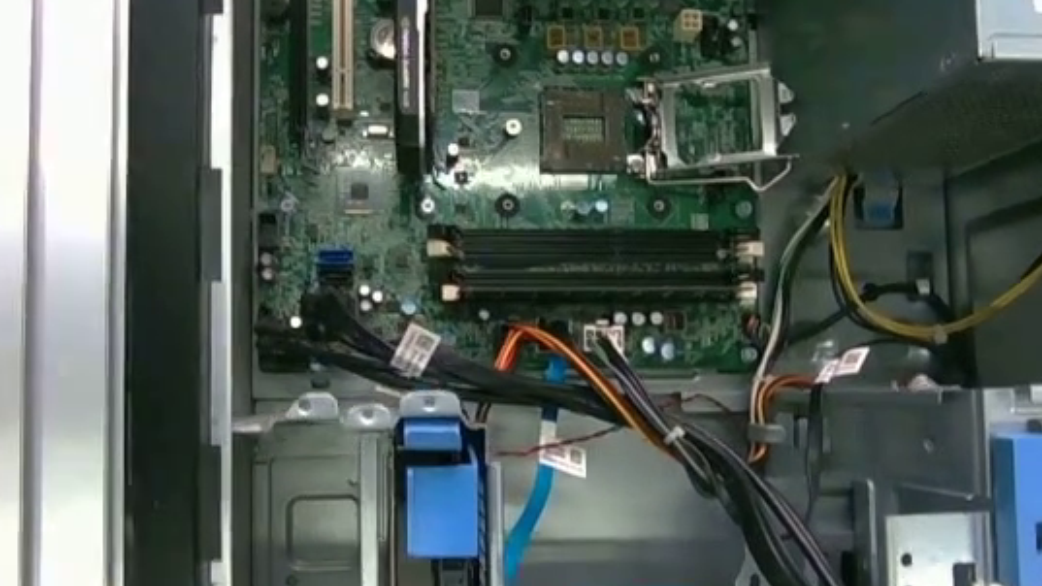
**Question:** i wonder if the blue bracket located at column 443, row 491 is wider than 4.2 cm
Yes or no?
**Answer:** no

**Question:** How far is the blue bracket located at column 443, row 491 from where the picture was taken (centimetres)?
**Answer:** The depth is 22.5 cm.

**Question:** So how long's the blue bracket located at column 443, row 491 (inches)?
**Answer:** Around 1.6 in, longest side.

